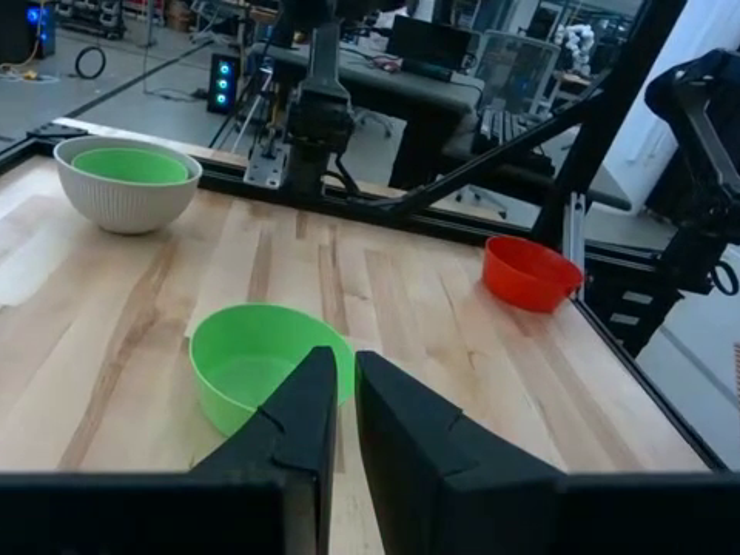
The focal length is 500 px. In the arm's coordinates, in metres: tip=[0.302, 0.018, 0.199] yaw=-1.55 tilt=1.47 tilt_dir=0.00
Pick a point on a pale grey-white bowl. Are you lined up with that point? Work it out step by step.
Pale grey-white bowl: pixel (127, 207)
Going straight down, the gripper lands: below the image
Offset right in the image ~ -0.159 m
Offset up in the image ~ 0.380 m
Image right, in the arm's axes = (cos(yaw), sin(yaw)) = (cos(-1.55), sin(-1.55)) = (0.021, -1.000)
Image up, in the arm's axes = (-sin(yaw), cos(yaw)) = (1.000, 0.021)
Move = offset right * image right + offset up * image up = -0.159 * (0.021, -1.000) + 0.380 * (1.000, 0.021) = (0.377, 0.167) m
Target = tip + move = (0.302, 0.018) + (0.377, 0.167) = (0.679, 0.185) m
Distance to move = sqrt(0.377**2 + 0.167**2) = 0.412 m
Lined up (within 0.02 m)? 0.412 >= 0.02, so no
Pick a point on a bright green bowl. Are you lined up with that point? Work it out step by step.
Bright green bowl: pixel (253, 339)
Going straight down, the gripper lands: below the image
Offset right in the image ~ -0.016 m
Offset up in the image ~ 0.250 m
Image right, in the arm's axes = (cos(yaw), sin(yaw)) = (cos(-1.55), sin(-1.55)) = (0.021, -1.000)
Image up, in the arm's axes = (-sin(yaw), cos(yaw)) = (1.000, 0.021)
Move = offset right * image right + offset up * image up = -0.016 * (0.021, -1.000) + 0.250 * (1.000, 0.021) = (0.250, 0.021) m
Target = tip + move = (0.302, 0.018) + (0.250, 0.021) = (0.552, 0.039) m
Distance to move = sqrt(0.250**2 + 0.021**2) = 0.251 m
Lined up (within 0.02 m)? 0.251 >= 0.02, so no
